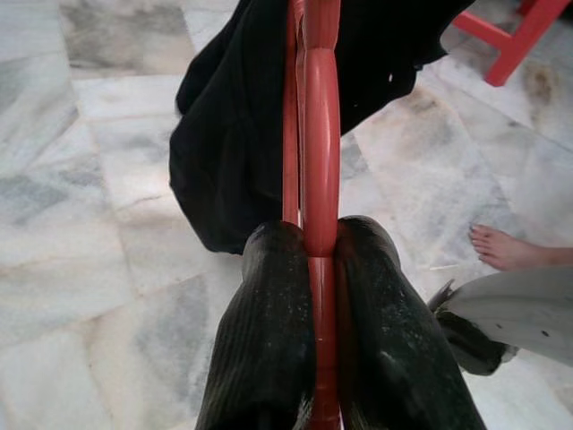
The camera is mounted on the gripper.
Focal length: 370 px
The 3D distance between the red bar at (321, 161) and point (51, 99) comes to 98.8 centimetres.
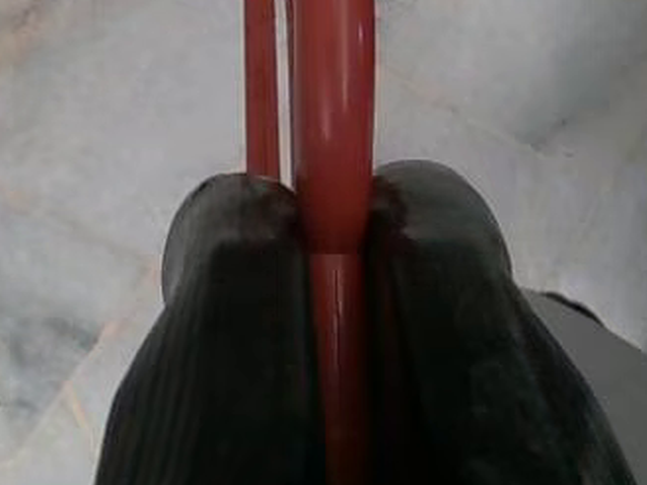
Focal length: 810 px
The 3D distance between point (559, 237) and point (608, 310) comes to 6.8 centimetres.
